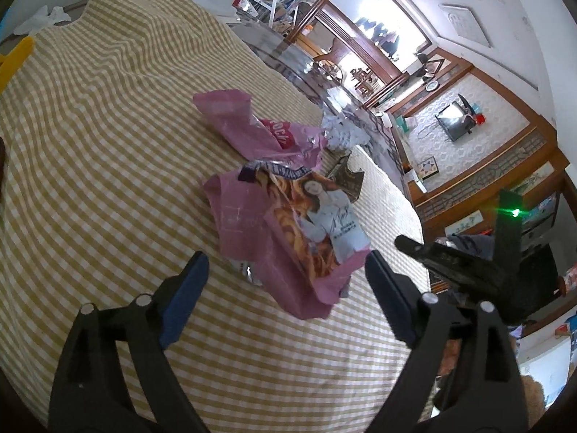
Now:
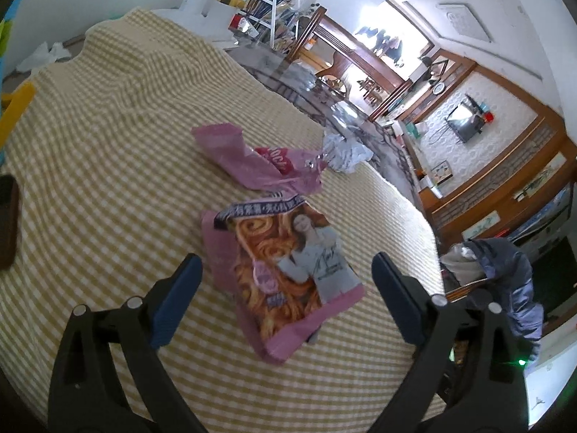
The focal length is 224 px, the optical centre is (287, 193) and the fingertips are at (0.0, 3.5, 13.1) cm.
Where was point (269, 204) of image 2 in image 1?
[283, 168]
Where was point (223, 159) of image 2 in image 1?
[226, 127]
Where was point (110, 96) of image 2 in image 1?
[109, 57]
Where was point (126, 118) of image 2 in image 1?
[125, 81]
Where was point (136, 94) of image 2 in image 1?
[137, 58]
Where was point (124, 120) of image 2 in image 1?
[123, 82]
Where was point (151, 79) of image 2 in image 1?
[153, 45]
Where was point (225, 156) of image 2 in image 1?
[229, 123]
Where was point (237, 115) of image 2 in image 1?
[238, 88]
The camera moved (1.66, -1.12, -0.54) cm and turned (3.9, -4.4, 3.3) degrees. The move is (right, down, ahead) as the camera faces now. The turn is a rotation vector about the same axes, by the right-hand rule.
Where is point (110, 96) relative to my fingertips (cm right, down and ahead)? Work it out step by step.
Same point in image 1: (109, 57)
Lens distortion: too large to triangulate
Estimated depth: about 16.3 cm
Right of the camera: about -18.8 cm
Down from the camera: about -10.3 cm
From the fingertips = (right, down, depth) - fingertips = (-18.8, -10.3, 16.3) - (0.0, 3.5, 13.1) = (-18.8, -13.8, 3.2) cm
Between the fingers? no
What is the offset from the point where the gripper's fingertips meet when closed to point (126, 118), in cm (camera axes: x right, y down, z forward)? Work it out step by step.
Same point in image 1: (125, 81)
Lens distortion: too large to triangulate
Estimated depth: about 17.5 cm
Right of the camera: about -16.5 cm
Down from the camera: about -7.6 cm
From the fingertips = (right, down, depth) - fingertips = (-16.5, -7.6, 17.5) - (0.0, 3.5, 13.1) = (-16.5, -11.1, 4.4) cm
Between the fingers? no
